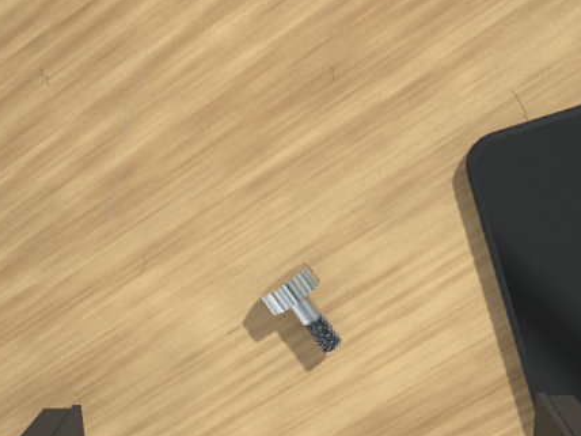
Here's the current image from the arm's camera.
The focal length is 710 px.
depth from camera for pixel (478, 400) 9.7 inches
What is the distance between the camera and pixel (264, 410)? 10.1 inches
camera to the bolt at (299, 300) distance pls 8.9 inches
